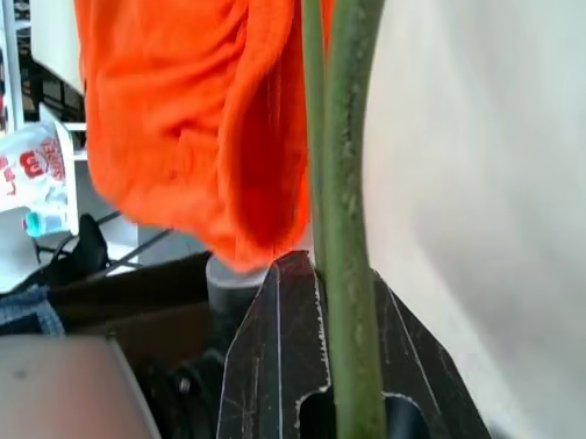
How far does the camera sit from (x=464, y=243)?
0.133m

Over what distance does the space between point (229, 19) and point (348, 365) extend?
0.154 metres

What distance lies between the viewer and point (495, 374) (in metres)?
0.129

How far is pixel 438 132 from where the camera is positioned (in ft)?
0.459

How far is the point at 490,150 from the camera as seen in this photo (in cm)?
12.9

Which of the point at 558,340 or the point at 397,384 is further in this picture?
the point at 558,340

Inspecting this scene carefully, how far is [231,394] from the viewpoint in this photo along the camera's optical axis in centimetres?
5.9

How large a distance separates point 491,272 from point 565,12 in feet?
0.226

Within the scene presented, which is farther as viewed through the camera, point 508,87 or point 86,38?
point 86,38

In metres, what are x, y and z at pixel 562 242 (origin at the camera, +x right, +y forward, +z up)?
(0.070, 0.119, -0.006)

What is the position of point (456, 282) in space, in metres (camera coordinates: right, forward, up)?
(0.048, 0.135, -0.019)

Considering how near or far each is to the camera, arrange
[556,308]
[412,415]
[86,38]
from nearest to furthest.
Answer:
1. [412,415]
2. [556,308]
3. [86,38]

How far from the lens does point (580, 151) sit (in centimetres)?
11.6

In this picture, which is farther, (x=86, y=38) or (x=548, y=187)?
(x=86, y=38)

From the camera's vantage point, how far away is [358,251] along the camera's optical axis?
66 mm

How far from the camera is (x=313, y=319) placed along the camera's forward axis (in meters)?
0.066

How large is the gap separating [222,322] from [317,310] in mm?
415

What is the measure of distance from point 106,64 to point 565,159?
23.3 cm

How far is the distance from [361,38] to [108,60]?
0.230 m

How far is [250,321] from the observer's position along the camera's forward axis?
6.8cm

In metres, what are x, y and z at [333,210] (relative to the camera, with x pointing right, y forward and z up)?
(0.006, 0.066, 0.001)

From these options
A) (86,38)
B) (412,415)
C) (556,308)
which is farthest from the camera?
(86,38)

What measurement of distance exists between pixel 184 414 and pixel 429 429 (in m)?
0.301
